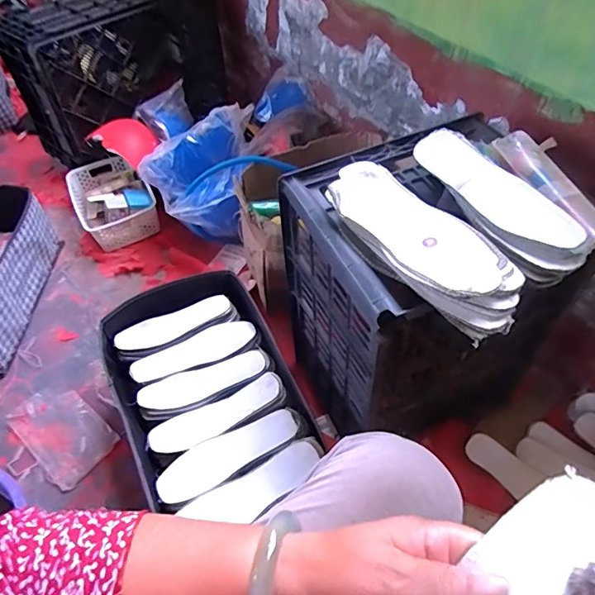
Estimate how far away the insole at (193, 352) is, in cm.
87.4
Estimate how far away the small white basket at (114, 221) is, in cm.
130.4
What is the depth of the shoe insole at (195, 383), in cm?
82.0
